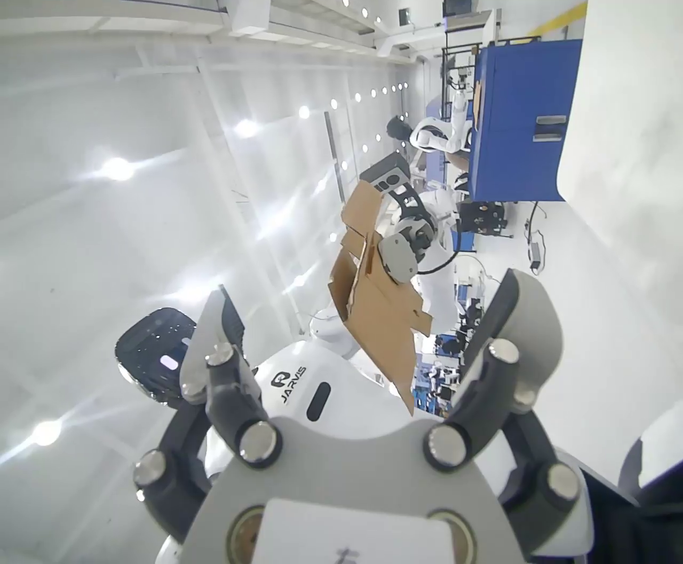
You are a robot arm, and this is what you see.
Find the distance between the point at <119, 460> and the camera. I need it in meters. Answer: The point at <119, 460> sits about 2.961m away.
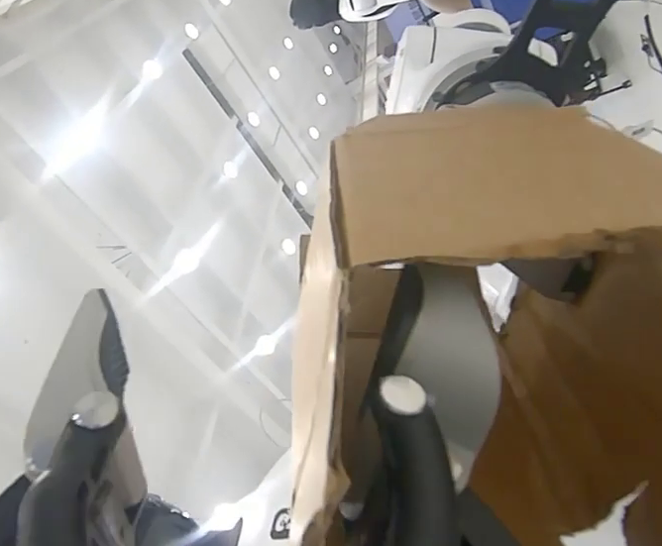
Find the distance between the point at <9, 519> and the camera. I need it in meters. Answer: The point at <9, 519> sits about 0.067m away.
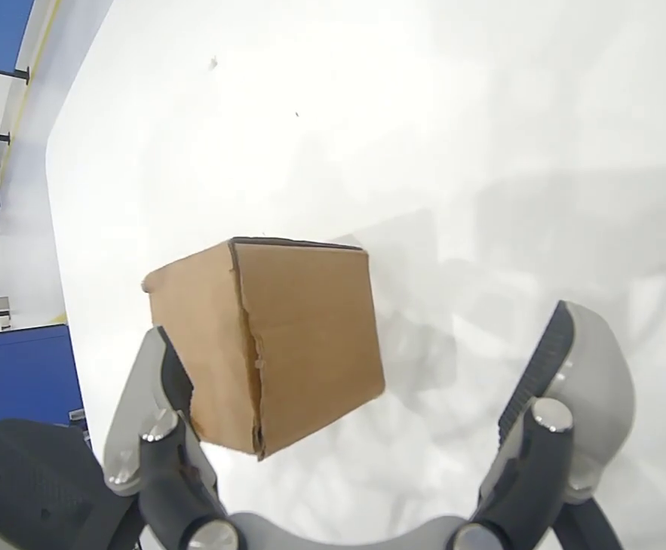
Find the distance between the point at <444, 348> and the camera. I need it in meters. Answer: The point at <444, 348> sits about 0.166m away.
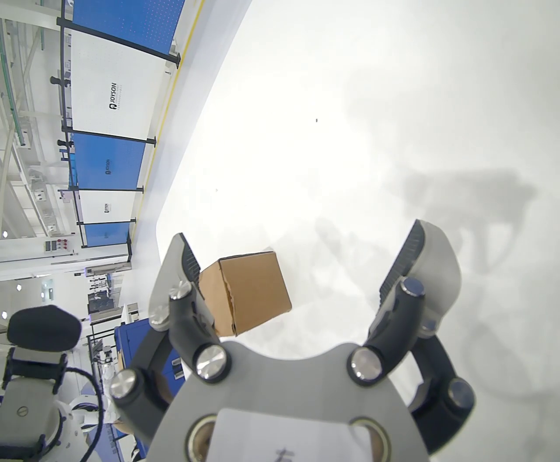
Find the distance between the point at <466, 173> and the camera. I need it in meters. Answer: The point at <466, 173> sits about 0.142m away.
